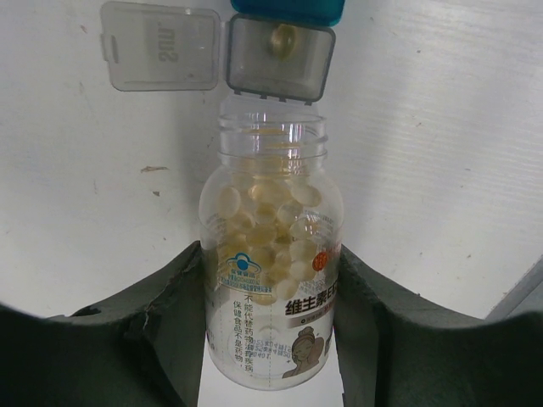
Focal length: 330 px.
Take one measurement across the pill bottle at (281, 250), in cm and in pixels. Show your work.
Physical span ≈ 4.5 cm
Endpoints: (203, 250), (338, 250)
Span in the image = 338 - 203 = 135 px
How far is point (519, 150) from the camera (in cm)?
15.9
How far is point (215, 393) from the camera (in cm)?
34.5
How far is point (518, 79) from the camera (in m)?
0.140
